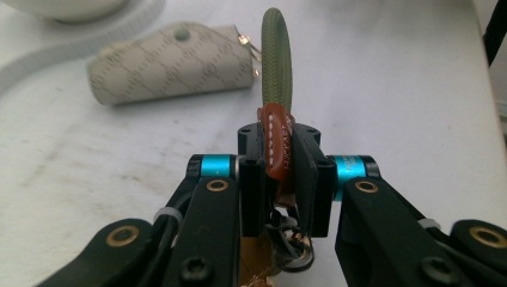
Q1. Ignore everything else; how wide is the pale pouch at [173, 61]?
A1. Approx. 5.1 centimeters

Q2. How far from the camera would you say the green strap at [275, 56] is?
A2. Approx. 13.3 centimeters

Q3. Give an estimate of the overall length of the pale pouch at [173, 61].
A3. Approx. 10.9 centimeters

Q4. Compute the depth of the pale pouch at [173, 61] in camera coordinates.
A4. Approx. 17.1 centimeters

